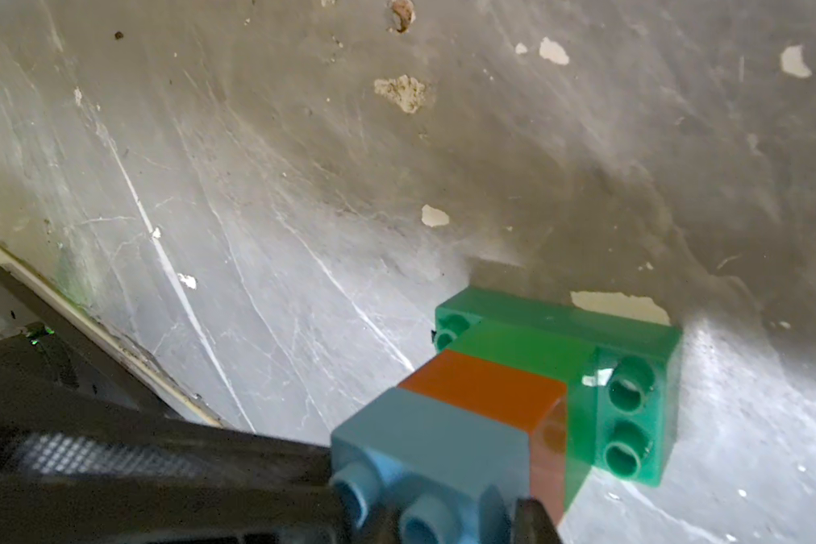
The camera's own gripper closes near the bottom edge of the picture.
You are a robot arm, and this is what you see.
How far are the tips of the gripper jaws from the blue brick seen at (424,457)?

About 0.6 in.

